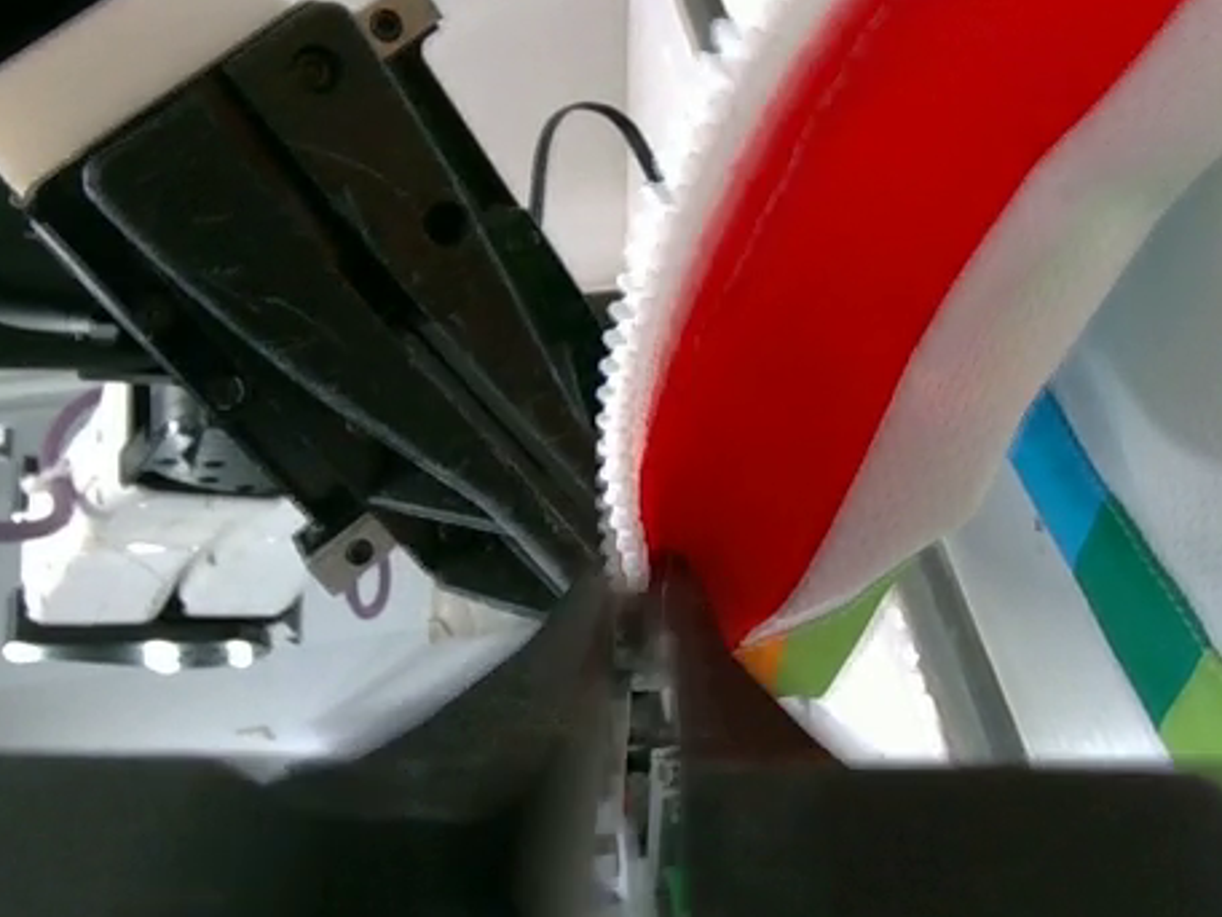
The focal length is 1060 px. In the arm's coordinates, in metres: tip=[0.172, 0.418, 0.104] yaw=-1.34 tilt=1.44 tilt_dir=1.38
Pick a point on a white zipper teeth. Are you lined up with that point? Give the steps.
White zipper teeth: pixel (668, 248)
Where the gripper would land if lowered straight down: (1186, 531)
Offset right in the image ~ 0.026 m, ignoring height (the point only appears left of the landing spot because of the viewpoint)
Offset up in the image ~ 0.054 m
Image right, in the arm's axes = (cos(yaw), sin(yaw)) = (cos(-1.34), sin(-1.34)) = (0.229, -0.973)
Image up, in the arm's axes = (-sin(yaw), cos(yaw)) = (0.973, 0.229)
Move = offset right * image right + offset up * image up = 0.026 * (0.229, -0.973) + 0.054 * (0.973, 0.229) = (0.058, -0.013) m
Target = tip + move = (0.172, 0.418) + (0.058, -0.013) = (0.230, 0.405) m
Distance to move = sqrt(0.058**2 + (-0.013)**2) = 0.059 m
Lined up (within 0.02 m)? 0.059 >= 0.02, so no
